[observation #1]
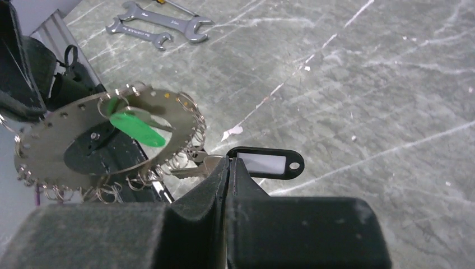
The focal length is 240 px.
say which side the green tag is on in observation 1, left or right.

left

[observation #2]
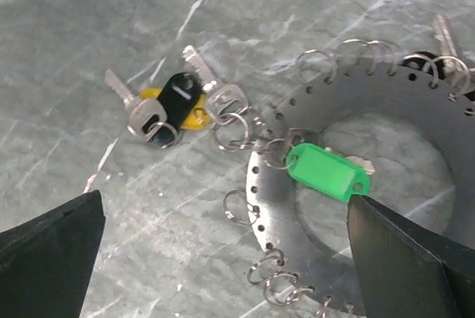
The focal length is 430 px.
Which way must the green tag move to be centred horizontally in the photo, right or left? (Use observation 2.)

left

